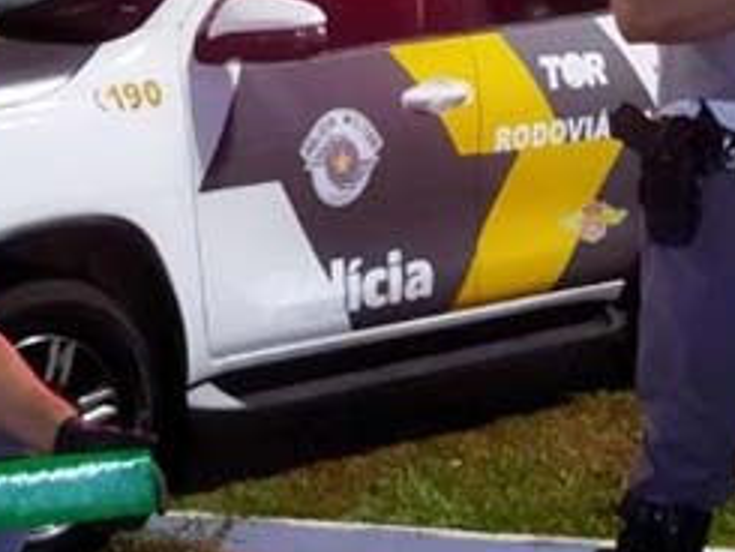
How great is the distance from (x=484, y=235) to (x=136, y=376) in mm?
1377

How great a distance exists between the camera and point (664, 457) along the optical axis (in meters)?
4.45

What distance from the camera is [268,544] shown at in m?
6.16

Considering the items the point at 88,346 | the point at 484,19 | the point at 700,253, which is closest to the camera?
the point at 700,253

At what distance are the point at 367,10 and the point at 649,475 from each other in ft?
8.23

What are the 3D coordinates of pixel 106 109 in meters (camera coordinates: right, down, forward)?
(-0.65, -0.42, 5.86)

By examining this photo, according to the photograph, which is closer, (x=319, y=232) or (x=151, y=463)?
(x=151, y=463)

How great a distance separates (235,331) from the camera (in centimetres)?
624

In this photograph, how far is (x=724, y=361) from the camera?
172 inches

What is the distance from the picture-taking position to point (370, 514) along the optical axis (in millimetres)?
6364

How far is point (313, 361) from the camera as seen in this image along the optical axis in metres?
6.56

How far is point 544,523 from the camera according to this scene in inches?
250

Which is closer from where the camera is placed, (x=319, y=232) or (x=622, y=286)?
(x=319, y=232)

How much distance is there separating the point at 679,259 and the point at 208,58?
6.65ft

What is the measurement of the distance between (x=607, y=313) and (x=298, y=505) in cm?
153

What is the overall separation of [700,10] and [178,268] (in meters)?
2.20

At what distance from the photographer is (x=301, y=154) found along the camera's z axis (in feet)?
20.7

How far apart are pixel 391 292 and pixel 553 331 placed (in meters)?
0.91

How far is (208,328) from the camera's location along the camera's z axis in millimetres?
6164

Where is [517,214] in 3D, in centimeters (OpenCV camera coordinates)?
(44, -18, 701)

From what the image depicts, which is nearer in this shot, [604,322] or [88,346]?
[88,346]

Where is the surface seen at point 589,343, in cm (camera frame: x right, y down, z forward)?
(69, 21, 747)

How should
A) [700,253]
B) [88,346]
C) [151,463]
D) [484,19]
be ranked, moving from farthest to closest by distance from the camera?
1. [484,19]
2. [88,346]
3. [700,253]
4. [151,463]
